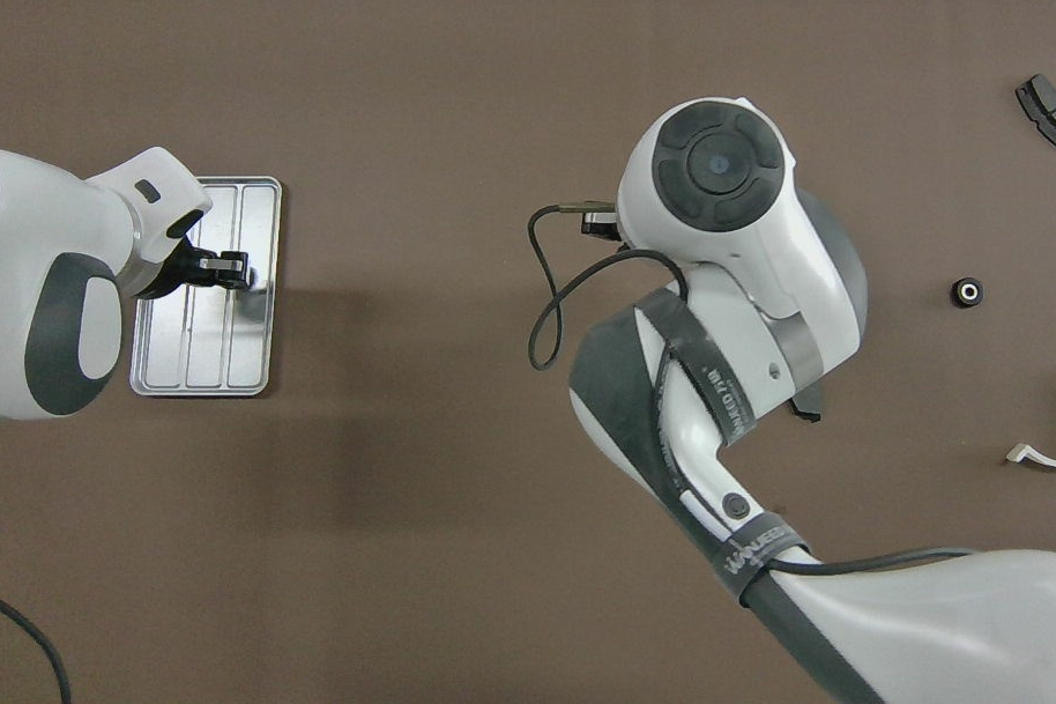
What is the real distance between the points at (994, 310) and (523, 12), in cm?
63.6
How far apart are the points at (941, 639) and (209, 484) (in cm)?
77.0
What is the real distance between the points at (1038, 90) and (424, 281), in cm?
72.9
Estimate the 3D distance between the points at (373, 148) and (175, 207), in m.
0.29
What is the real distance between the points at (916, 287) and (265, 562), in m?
0.76
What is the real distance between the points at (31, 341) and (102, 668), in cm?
50.0
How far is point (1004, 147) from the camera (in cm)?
89.9
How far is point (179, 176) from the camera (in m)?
0.64
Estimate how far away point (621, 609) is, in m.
0.83
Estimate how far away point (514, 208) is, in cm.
89.1
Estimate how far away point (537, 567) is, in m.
0.84
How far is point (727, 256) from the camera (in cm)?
42.1
